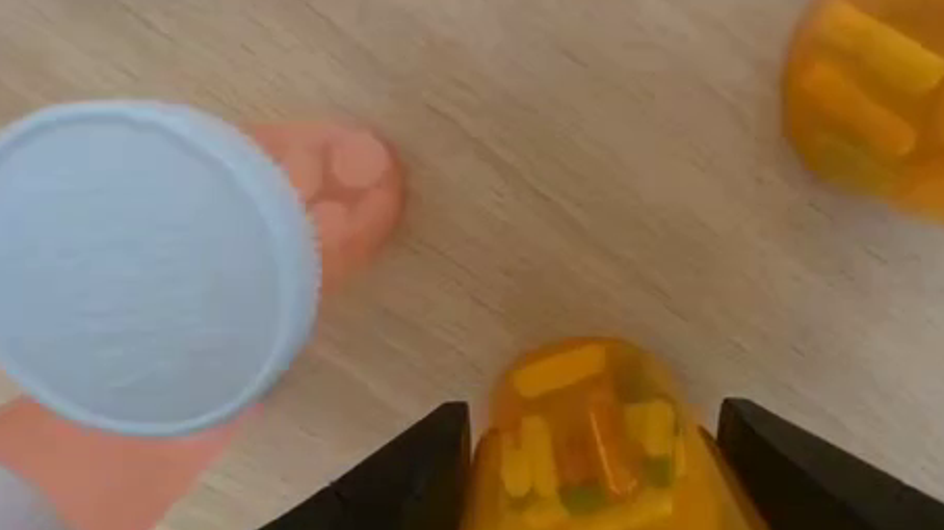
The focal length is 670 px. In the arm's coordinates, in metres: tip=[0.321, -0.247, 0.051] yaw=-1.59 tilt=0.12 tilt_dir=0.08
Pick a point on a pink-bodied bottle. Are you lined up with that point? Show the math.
Pink-bodied bottle: at (148, 279)
Spot straight below the gripper: (593, 430)
Gap right in the image ≈ -0.042 m
Gap up in the image ≈ 0.033 m
Image right, in the arm's axes = (cos(yaw), sin(yaw)) = (cos(-1.59), sin(-1.59)) = (-0.019, -1.000)
Image up, in the arm's axes = (-sin(yaw), cos(yaw)) = (1.000, -0.019)
Move = gap right × image right + gap up × image up = -0.042 × (-0.019, -1.000) + 0.033 × (1.000, -0.019) = (0.034, 0.041) m
New position = tip + move = (0.321, -0.247) + (0.034, 0.041) = (0.355, -0.206) m
Distance to move = √(0.034² + 0.041²) = 0.053 m
Lined up (within 0.02 m)? 0.053 ≥ 0.02, so no
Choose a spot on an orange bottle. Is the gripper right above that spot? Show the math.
Orange bottle: at (587, 456)
Spot straight below the gripper: (593, 430)
Gap right in the image ≈ -0.003 m
Gap up in the image ≈ 0.007 m (measured parallel to the ground, though from here the point appears below the landing spot)
Image right, in the arm's axes = (cos(yaw), sin(yaw)) = (cos(-1.59), sin(-1.59)) = (-0.019, -1.000)
Image up, in the arm's axes = (-sin(yaw), cos(yaw)) = (1.000, -0.019)
Move = gap right × image right + gap up × image up = -0.003 × (-0.019, -1.000) + 0.007 × (1.000, -0.019) = (0.007, 0.003) m
New position = tip + move = (0.321, -0.247) + (0.007, 0.003) = (0.328, -0.244) m
Distance to move = √(0.007² + 0.003²) = 0.008 m
Lined up (within 0.02 m)? 0.008 < 0.02, so yes
